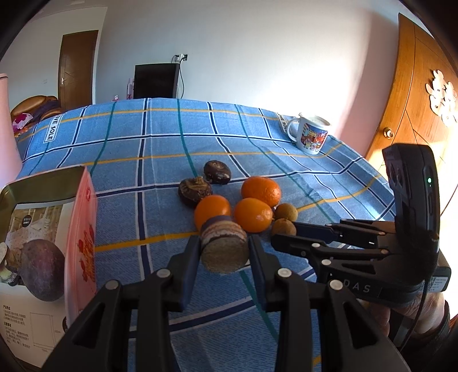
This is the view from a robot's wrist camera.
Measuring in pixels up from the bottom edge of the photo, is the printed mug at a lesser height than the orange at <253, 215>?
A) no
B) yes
A)

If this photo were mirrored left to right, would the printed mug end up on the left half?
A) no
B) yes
B)

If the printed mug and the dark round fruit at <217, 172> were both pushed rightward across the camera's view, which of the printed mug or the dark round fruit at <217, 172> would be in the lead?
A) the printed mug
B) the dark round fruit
A)

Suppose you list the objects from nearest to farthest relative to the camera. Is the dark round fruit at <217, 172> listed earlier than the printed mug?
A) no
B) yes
B)

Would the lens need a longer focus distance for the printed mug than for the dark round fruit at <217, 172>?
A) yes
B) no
A)

